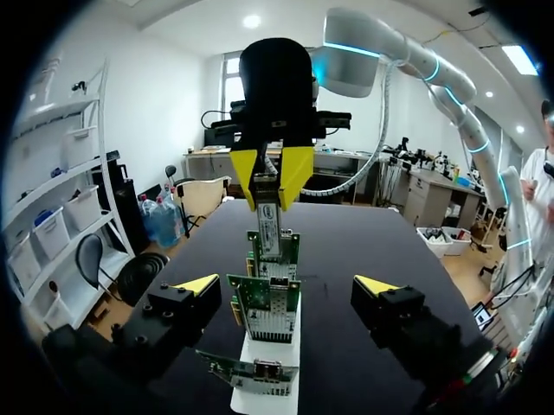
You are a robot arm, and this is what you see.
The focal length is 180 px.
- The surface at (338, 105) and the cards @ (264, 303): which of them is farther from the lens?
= surface at (338, 105)
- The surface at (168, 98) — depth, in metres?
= 1.80
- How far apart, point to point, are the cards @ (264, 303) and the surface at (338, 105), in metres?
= 3.04
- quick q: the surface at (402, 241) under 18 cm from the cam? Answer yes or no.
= no
